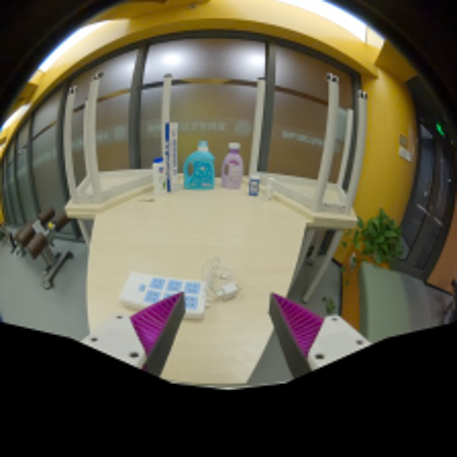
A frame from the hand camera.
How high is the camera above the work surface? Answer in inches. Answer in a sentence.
The lens's height over the work surface is 14.0 inches.
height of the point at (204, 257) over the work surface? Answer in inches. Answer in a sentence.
Measured up from the work surface, the point at (204, 257) is at 0.0 inches.
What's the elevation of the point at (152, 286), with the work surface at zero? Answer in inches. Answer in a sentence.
Relative to the work surface, the height of the point at (152, 286) is 1.2 inches.
